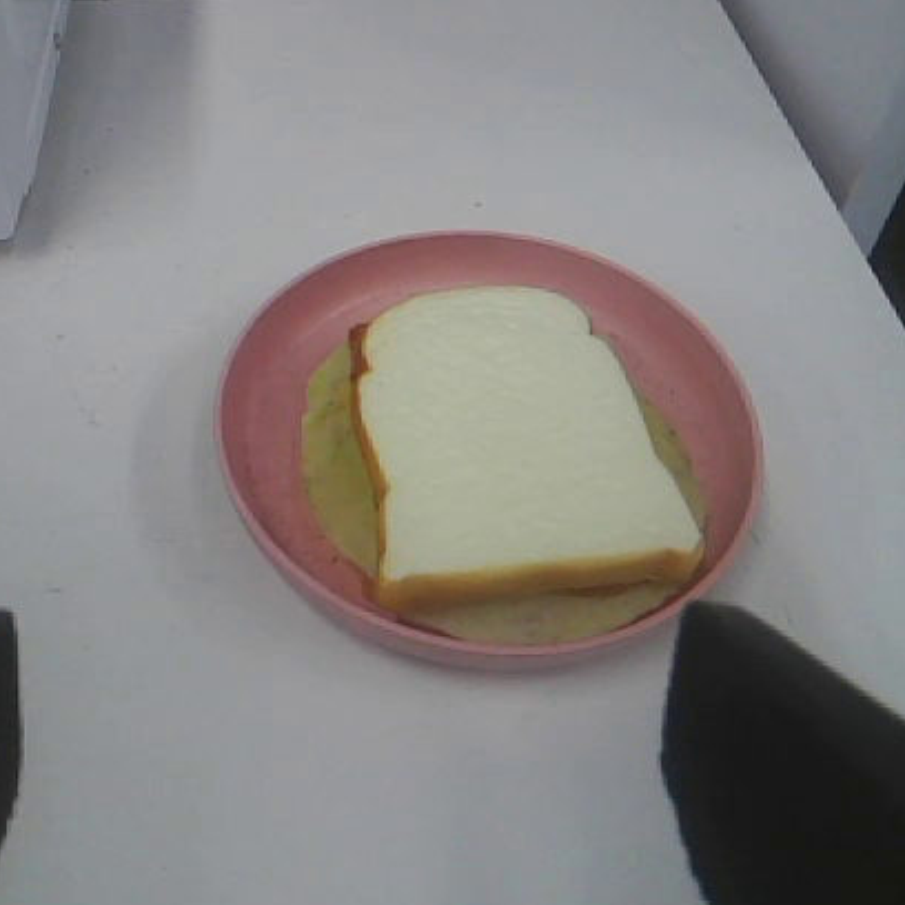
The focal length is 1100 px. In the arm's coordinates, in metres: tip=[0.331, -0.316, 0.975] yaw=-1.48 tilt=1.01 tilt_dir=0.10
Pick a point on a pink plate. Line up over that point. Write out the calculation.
Pink plate: pixel (677, 362)
Where the gripper would land: below the image
Error right in the image ~ 0.144 m
Error up in the image ~ 0.239 m
Image right, in the arm's axes = (cos(yaw), sin(yaw)) = (cos(-1.48), sin(-1.48)) = (0.091, -0.996)
Image up, in the arm's axes = (-sin(yaw), cos(yaw)) = (0.996, 0.091)
Move = error right * image right + error up * image up = 0.144 * (0.091, -0.996) + 0.239 * (0.996, 0.091) = (0.251, -0.122) m
Target = tip + move = (0.331, -0.316) + (0.251, -0.122) = (0.582, -0.438) m
Distance to move = sqrt(0.251**2 + (-0.122)**2) = 0.279 m
Lined up to begin with (within 0.02 m)? 0.279 >= 0.02, so no
